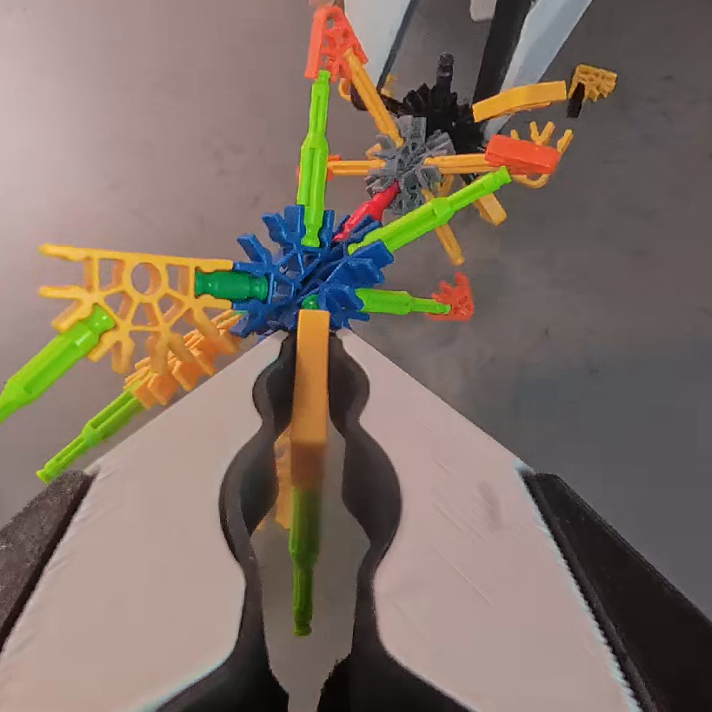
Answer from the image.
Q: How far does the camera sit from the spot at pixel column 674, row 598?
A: I'd estimate 7.8 cm.
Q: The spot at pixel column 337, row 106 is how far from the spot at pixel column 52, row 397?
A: About 13.7 cm apart.
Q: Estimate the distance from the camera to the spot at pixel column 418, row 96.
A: The spot at pixel column 418, row 96 sits about 17.5 cm away.
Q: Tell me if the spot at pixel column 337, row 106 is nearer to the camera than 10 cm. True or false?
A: False
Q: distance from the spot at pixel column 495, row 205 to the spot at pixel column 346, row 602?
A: Just about 10.3 cm.
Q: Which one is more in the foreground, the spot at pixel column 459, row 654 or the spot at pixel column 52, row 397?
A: The spot at pixel column 459, row 654, by the look of it.
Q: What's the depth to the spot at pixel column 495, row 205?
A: Approximately 17.6 cm.
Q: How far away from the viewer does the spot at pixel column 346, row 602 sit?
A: Around 16.4 cm.
